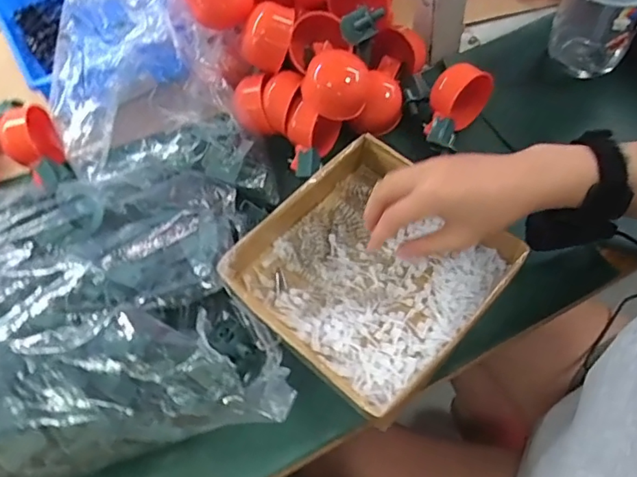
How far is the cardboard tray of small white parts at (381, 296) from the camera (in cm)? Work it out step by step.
Endpoints: (287, 198), (459, 343)
Actual size ~ 19.2 cm
Size in pixels = sqrt((459 - 287)**2 + (343 - 198)**2) = 225 px
Focal length ~ 540 px
Distance from the camera = focal length * actual size / size in pixels = 540 * 19.2 / 225 = 46.1 cm
